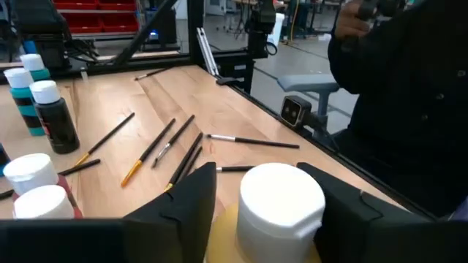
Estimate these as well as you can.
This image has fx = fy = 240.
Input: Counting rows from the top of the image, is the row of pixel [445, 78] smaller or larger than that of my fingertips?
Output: Smaller.
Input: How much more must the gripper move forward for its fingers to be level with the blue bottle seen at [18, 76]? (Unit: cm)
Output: 24 cm.
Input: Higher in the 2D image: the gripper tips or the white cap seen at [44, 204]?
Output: The gripper tips.
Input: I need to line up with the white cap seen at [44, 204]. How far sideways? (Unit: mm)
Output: 126 mm left.
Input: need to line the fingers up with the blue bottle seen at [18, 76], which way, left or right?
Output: Left.
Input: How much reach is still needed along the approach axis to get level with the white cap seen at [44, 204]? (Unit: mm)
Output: 22 mm.
